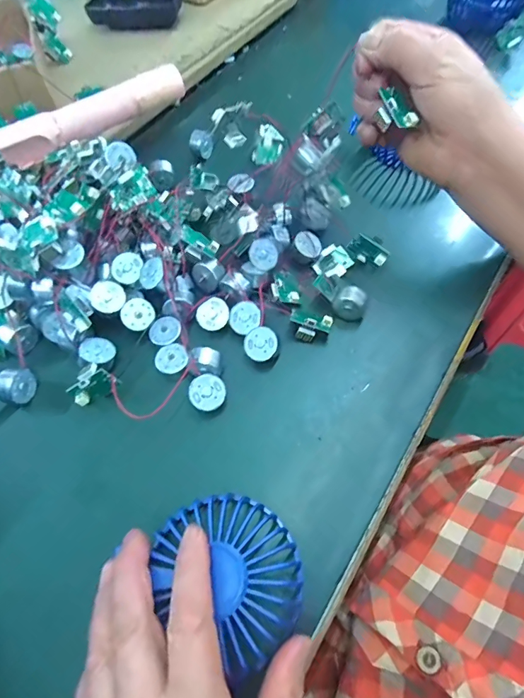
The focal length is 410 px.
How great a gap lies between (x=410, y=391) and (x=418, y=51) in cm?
21.1

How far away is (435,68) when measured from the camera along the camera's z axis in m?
0.240

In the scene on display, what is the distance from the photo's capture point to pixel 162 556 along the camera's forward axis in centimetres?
21.7

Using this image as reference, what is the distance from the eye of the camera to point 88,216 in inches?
12.49

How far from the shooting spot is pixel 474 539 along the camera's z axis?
9.75 inches

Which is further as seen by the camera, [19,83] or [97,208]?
[19,83]

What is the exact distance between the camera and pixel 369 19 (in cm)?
55.3

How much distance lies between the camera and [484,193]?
0.888 feet

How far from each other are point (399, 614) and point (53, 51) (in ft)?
2.013

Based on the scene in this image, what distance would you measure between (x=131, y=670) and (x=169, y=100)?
41.7 cm

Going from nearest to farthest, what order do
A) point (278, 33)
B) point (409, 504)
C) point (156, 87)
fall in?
point (409, 504)
point (156, 87)
point (278, 33)

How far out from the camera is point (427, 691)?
0.728 ft

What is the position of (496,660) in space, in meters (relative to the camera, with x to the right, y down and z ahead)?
(0.120, 0.159, 0.207)

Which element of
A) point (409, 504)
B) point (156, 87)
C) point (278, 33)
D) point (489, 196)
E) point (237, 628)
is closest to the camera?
point (237, 628)

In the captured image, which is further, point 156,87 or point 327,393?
point 156,87

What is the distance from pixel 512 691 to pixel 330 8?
73.2 centimetres

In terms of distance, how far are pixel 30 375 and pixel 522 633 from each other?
33.4 cm

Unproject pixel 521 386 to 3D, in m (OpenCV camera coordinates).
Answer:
(0.620, 0.089, 0.957)

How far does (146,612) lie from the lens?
19.2 centimetres

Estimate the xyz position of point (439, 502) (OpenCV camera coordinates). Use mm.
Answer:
(129, 111, 294)

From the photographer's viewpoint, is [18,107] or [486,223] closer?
[486,223]

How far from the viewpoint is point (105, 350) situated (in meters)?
0.301

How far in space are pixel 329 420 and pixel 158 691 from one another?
16.4 centimetres
